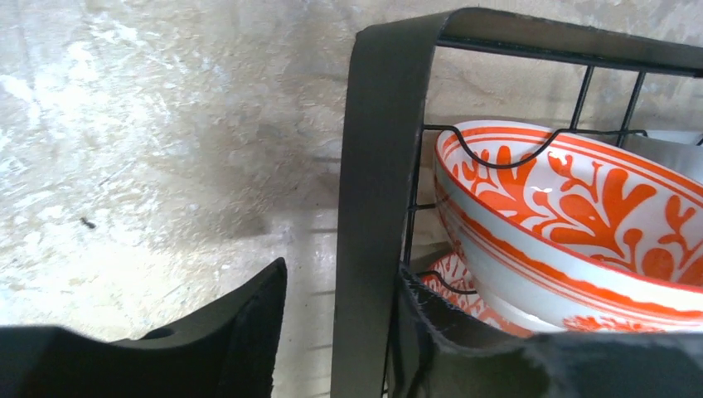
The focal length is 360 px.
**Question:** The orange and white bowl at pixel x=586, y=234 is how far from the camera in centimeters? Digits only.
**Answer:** 15.4

